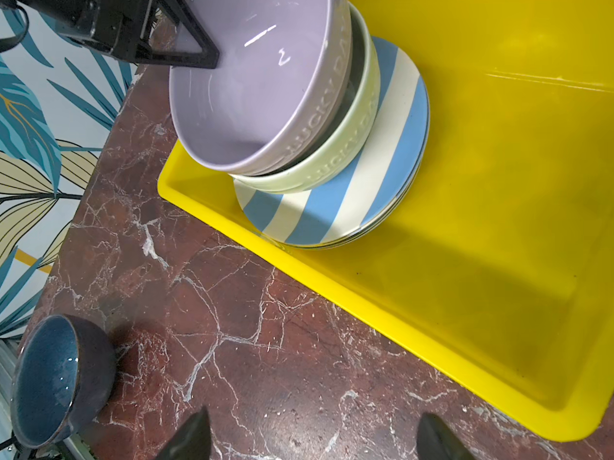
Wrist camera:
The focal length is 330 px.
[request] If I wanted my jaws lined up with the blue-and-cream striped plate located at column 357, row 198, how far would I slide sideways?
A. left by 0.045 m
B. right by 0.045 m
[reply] B
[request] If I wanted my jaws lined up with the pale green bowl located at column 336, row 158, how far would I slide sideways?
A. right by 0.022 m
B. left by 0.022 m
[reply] A
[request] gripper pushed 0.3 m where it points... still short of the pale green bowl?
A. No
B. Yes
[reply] A
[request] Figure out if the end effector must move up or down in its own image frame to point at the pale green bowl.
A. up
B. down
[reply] A
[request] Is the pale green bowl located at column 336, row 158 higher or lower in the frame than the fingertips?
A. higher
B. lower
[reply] A
